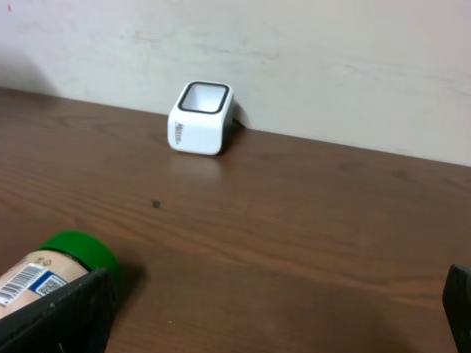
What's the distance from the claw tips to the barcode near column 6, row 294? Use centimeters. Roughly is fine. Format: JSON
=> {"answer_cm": 20}
